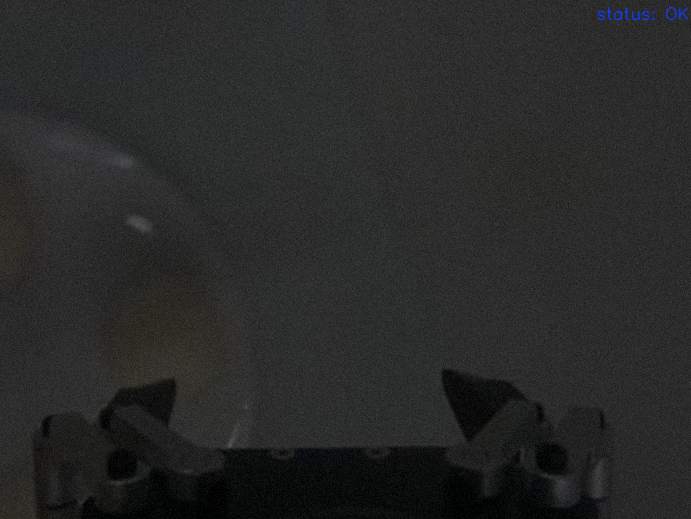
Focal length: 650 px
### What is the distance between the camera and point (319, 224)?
Approximately 54.5 cm.

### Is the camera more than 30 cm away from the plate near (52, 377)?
Yes.

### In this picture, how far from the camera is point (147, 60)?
Approximately 47.0 cm.

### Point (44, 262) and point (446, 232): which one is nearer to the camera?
Point (44, 262).

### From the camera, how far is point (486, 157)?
Approximately 53.4 cm.

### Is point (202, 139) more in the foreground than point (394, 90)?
Yes.

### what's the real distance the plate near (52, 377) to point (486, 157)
Approximately 36.1 cm.

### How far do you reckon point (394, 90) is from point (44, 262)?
Approximately 33.4 cm.

